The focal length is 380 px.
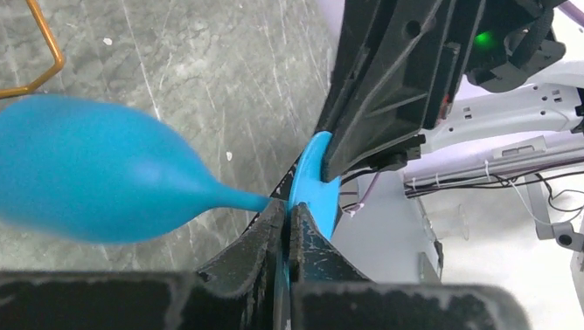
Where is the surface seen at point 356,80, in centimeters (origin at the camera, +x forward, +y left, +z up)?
(17.8, -3.1, 4.0)

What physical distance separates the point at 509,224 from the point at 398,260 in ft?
1.76

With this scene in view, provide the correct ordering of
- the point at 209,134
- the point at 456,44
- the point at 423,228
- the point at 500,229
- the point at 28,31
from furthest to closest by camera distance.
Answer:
the point at 500,229 > the point at 423,228 > the point at 209,134 > the point at 28,31 > the point at 456,44

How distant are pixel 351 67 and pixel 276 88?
35.4 cm

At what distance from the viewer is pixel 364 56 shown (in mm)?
179

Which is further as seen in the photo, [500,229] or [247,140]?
[500,229]

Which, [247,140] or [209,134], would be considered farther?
[247,140]

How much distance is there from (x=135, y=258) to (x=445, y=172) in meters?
0.72

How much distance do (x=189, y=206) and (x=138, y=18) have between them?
0.825ft

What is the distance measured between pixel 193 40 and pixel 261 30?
143mm

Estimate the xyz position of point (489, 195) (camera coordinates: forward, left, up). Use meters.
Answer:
(1.034, -0.554, -0.084)

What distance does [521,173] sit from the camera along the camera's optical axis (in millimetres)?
755

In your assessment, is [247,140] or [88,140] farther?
[247,140]

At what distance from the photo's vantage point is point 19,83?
261 mm

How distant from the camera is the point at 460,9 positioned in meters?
0.19

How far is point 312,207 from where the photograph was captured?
0.555 feet

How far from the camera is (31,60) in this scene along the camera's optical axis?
0.27 metres

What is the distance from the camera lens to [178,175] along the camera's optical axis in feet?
0.60

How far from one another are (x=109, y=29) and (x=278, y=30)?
11.24 inches

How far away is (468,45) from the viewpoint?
0.19m

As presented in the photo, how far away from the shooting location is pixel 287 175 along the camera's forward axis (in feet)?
1.63

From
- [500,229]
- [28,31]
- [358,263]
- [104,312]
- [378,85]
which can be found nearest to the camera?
[104,312]

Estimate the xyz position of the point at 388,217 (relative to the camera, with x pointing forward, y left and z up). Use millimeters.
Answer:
(753, -195, -106)
